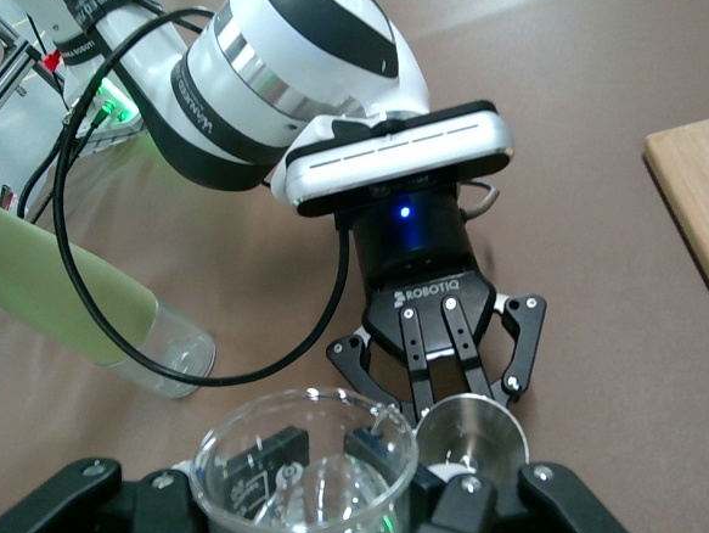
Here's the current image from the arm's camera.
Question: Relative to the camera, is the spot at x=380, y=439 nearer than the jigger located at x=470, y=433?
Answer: yes

